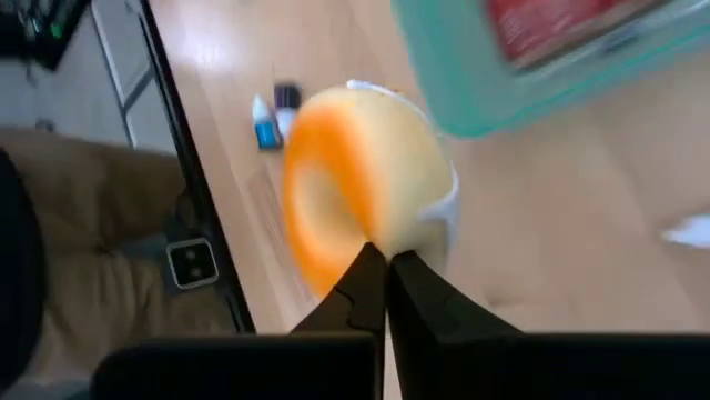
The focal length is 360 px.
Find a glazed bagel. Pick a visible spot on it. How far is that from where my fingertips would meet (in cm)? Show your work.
Where the fingertips would meet: at (387, 259), depth ~ 10.9 cm
Glazed bagel: at (371, 181), depth ~ 10.2 cm
Ahead = object depth - fingertip depth = 10.2 - 10.9 = -0.7 cm
Right of the fingertips ~ -0.5 cm
Down from the fingertips ~ -2.3 cm
Total distance = sqrt(ahead**2 + right**2 + down**2) = sqrt((-0.7)**2 + (-0.5)**2 + (-2.3)**2) = 2.5 cm
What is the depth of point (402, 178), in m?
0.102
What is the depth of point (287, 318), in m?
0.327
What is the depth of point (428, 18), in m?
0.234
